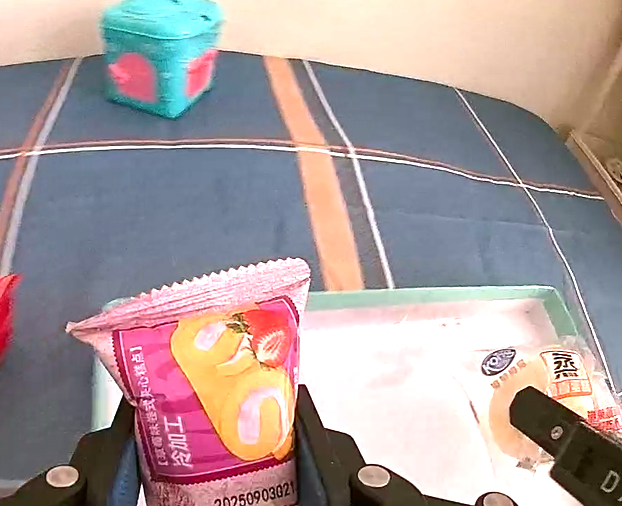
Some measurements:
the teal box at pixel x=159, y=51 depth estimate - 10.7 inches
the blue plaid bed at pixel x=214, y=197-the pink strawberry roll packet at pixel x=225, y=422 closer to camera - The pink strawberry roll packet
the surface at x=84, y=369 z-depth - 7.1 inches
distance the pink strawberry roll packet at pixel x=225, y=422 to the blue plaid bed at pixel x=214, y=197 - 7.8 inches
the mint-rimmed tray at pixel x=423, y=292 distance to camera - 9.4 inches
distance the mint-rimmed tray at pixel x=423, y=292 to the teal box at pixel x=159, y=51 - 9.4 inches
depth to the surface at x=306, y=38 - 16.6 inches
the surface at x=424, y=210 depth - 12.6 inches
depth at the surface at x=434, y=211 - 12.7 inches
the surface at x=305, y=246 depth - 10.4 inches
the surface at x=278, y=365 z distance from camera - 3.8 inches
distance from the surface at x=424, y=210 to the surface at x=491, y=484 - 7.8 inches
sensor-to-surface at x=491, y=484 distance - 8.0 inches
